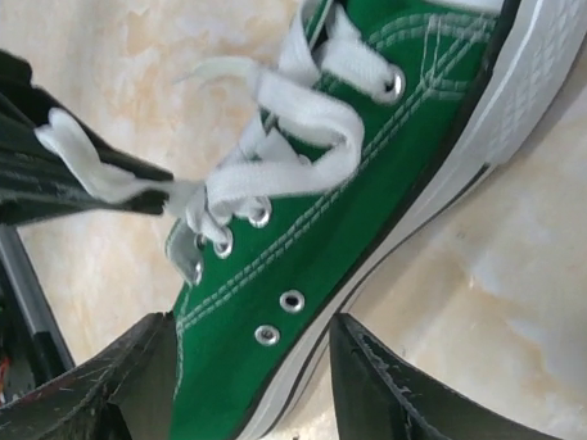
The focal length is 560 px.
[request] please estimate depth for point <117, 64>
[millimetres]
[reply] 374
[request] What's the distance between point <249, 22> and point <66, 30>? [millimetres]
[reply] 242
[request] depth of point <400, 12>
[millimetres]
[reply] 149
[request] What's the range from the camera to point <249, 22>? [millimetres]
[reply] 271
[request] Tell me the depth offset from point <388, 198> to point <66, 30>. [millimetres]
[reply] 276
